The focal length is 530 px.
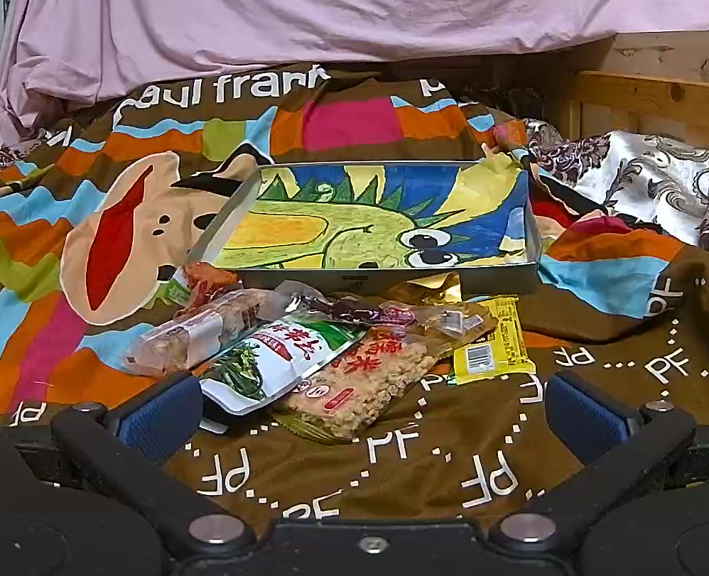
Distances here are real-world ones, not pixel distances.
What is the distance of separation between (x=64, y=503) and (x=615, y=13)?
0.930 m

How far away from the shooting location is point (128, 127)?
2.520 ft

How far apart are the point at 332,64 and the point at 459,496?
0.786 metres

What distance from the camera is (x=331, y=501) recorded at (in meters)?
0.261

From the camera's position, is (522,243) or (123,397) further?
(522,243)

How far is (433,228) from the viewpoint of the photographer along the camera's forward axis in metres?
0.603

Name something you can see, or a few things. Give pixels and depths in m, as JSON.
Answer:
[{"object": "green-and-white bag", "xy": [275, 351], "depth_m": 0.350}, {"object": "yellow packet", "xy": [492, 351], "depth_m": 0.351}, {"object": "orange cracker pack", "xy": [368, 383], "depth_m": 0.329}, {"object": "shallow metal tray", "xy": [388, 283], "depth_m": 0.482}]

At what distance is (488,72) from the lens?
1006 mm

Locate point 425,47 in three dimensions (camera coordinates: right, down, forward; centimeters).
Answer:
(11.7, -40.1, 82.0)

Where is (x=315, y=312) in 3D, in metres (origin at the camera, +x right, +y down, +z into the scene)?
(-0.029, 0.018, 0.392)

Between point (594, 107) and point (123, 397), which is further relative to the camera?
point (594, 107)

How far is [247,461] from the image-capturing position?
29.4 centimetres

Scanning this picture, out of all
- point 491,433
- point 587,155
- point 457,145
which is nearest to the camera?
point 491,433

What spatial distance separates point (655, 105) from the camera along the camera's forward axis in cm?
60.7

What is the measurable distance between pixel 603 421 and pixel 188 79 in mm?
916

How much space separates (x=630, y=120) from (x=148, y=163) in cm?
71.1

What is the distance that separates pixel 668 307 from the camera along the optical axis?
0.326 metres

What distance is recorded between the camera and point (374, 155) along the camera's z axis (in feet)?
2.433
